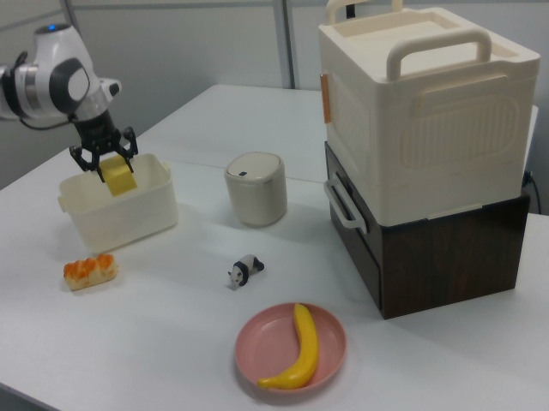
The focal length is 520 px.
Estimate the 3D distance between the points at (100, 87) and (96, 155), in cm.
15.7
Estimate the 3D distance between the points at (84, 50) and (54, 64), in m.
0.094
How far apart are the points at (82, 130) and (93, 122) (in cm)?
3.2
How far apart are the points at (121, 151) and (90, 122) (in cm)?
10.8
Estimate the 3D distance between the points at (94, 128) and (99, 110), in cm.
4.0
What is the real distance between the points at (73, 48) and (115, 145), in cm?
23.8
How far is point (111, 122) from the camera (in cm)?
110.5
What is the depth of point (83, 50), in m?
0.995
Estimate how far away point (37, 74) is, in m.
0.908
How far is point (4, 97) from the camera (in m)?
0.920
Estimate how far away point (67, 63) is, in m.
0.940
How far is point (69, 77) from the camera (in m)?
0.924
